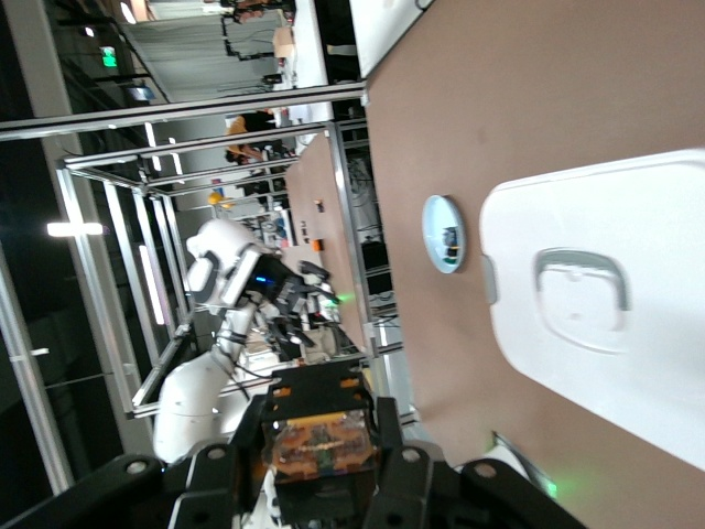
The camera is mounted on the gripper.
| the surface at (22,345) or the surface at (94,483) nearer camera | The surface at (94,483) |
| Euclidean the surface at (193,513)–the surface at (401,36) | 1135 millimeters |
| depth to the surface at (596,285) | 386 millimeters |
